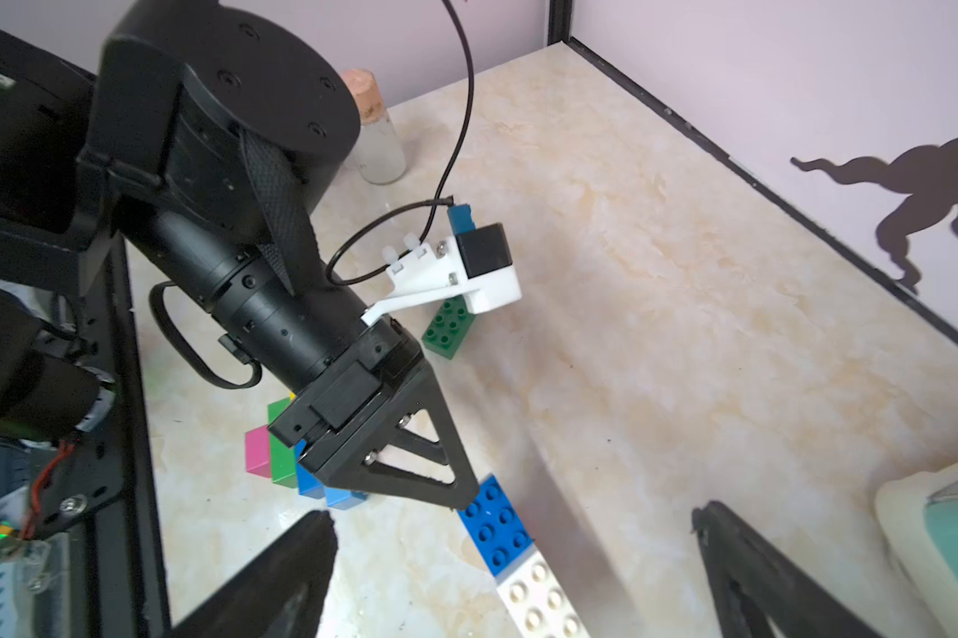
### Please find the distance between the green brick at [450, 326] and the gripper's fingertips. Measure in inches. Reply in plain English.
11.6 inches away.

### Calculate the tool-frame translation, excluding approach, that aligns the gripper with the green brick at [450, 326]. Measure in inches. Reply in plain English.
Go 2.7 inches to the left and 3.5 inches down.

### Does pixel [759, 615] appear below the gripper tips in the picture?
Yes.

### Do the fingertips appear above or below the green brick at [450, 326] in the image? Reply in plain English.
The fingertips appear below the green brick at [450, 326] in the image.

